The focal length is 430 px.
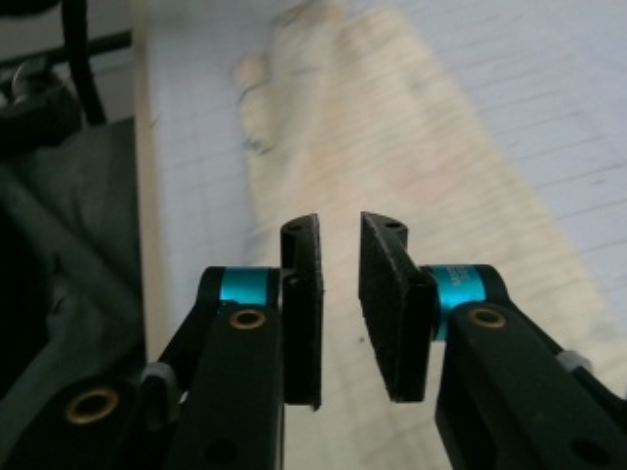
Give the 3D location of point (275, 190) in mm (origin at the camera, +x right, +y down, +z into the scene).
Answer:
(-21, -24, 235)

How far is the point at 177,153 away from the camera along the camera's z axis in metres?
0.257

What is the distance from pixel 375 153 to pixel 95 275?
23.2 cm

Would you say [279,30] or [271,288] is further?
[279,30]

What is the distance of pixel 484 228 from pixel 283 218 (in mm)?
100

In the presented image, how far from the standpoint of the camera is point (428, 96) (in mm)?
260

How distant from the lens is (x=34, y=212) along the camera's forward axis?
0.335m

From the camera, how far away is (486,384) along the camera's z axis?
2.26 inches

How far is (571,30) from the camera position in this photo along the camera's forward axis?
27.9 centimetres

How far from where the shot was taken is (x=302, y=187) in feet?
0.767

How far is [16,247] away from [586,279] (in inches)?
14.35

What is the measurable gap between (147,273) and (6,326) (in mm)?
131

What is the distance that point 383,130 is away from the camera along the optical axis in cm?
25.0

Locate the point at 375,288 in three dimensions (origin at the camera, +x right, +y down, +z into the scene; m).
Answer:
(0.013, 0.011, 0.091)

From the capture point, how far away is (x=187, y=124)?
0.269 metres

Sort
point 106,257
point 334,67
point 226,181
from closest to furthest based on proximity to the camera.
point 226,181, point 334,67, point 106,257

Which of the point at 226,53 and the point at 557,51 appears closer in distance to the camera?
the point at 557,51

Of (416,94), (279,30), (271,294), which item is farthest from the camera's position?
(279,30)

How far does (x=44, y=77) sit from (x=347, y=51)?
1.077 m

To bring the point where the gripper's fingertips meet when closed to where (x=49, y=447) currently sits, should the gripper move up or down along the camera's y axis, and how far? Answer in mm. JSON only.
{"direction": "down", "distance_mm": 18}

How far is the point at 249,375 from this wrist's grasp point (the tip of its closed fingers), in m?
0.060

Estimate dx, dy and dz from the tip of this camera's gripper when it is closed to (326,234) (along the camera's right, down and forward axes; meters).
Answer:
(0.002, -0.007, 0.105)

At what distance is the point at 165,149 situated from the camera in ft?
0.850

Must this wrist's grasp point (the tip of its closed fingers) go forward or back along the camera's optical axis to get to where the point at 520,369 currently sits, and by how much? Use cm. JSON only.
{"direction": "back", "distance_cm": 5.5}

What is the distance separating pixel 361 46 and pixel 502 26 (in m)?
0.094

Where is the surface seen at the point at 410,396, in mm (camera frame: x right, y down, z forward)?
(18, 30, 79)

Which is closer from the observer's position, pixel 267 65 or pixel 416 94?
pixel 416 94
